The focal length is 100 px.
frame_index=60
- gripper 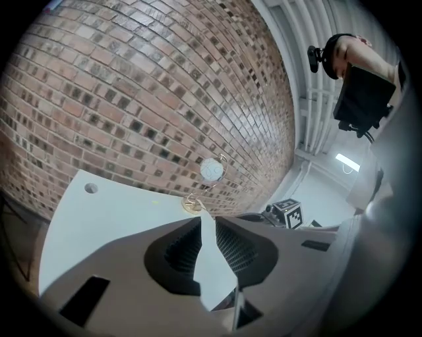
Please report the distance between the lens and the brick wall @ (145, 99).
339 mm.
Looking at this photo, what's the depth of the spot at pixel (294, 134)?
1544 mm.
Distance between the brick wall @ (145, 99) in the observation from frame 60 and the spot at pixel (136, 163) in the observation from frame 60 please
312 mm.
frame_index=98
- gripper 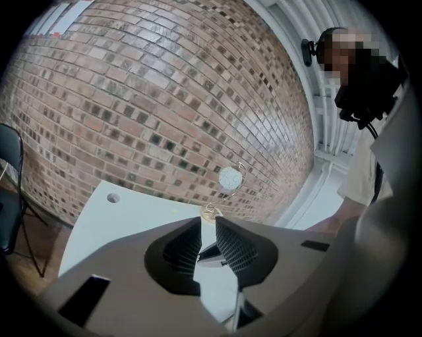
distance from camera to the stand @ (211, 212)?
640 mm.
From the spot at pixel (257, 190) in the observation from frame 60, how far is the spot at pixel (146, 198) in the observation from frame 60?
1721 mm.
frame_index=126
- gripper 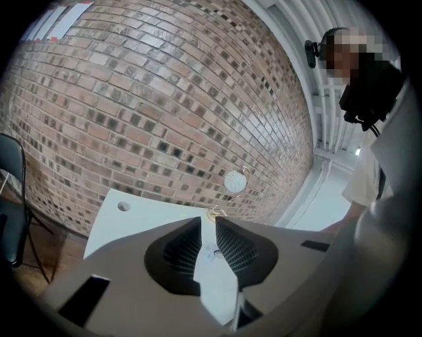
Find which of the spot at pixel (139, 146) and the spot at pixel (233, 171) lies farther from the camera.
The spot at pixel (233, 171).
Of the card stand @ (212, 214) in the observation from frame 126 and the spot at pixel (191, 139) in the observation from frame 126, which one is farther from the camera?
The card stand @ (212, 214) in the observation from frame 126.
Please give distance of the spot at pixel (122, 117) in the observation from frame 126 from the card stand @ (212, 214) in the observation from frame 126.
750 mm.
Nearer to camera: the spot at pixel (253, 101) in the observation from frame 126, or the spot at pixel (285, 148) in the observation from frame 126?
The spot at pixel (253, 101) in the observation from frame 126.
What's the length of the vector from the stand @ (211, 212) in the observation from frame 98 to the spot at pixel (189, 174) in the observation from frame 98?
301 mm.
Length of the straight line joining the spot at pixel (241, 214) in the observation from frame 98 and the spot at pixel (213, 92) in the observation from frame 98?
1231 mm.
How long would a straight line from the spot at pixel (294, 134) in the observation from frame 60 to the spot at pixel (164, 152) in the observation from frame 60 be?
2243 mm.
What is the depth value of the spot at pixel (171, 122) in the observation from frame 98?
434 mm.
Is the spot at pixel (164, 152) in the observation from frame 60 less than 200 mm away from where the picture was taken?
No.
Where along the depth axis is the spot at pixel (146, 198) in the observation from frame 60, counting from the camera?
451 mm.
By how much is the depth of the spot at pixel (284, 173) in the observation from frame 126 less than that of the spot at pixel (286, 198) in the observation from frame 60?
1138 mm.
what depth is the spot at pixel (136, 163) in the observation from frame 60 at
448 mm.
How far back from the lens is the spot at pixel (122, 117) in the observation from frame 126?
325 mm.
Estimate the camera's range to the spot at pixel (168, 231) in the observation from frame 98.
68 mm.
